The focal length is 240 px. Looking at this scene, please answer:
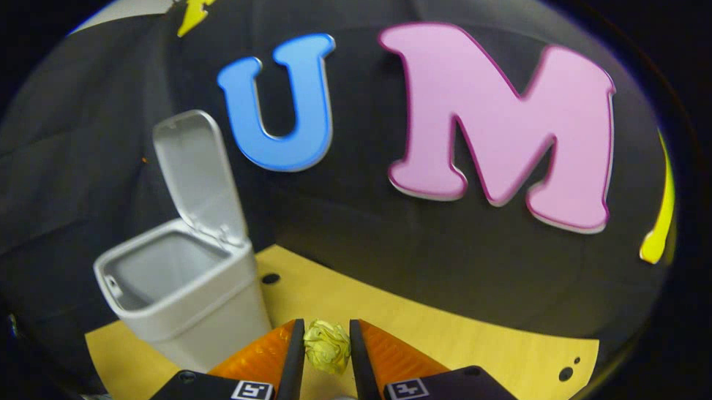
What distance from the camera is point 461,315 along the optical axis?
1.187 feet

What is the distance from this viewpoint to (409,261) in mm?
383

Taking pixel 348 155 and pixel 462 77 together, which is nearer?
pixel 462 77

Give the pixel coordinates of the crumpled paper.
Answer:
(325, 346)

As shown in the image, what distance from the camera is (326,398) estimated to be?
20.8 centimetres

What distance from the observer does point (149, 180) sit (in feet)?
1.671

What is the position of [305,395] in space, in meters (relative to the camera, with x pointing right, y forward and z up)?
(-0.059, 0.212, -0.309)

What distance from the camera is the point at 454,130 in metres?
0.251

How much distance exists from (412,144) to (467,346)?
1.200 feet

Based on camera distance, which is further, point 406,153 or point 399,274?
point 399,274

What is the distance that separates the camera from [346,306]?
0.400 m

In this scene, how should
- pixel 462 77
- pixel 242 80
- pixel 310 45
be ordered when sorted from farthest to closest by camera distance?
1. pixel 242 80
2. pixel 310 45
3. pixel 462 77

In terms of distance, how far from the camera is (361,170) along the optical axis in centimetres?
35.2

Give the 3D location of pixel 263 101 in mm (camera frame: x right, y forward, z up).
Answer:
(-163, 377, 214)

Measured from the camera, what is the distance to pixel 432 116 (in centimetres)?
26.0

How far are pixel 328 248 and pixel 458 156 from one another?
33.4cm

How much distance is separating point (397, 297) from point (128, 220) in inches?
29.13

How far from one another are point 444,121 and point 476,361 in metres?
0.397
